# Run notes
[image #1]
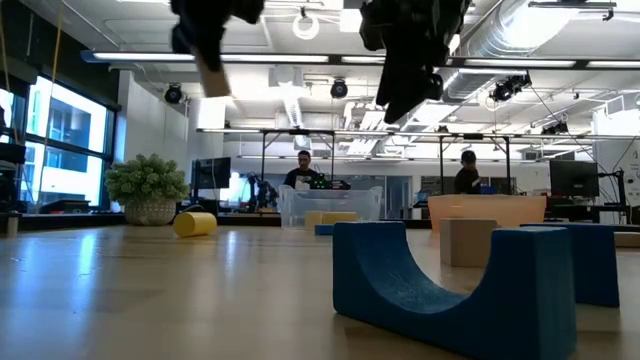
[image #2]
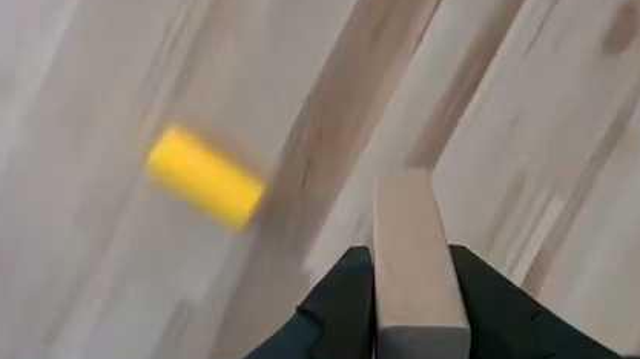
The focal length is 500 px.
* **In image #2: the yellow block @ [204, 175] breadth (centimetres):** 3.2
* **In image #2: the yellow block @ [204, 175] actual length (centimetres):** 6.3
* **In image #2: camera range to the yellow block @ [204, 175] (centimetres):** 26.7
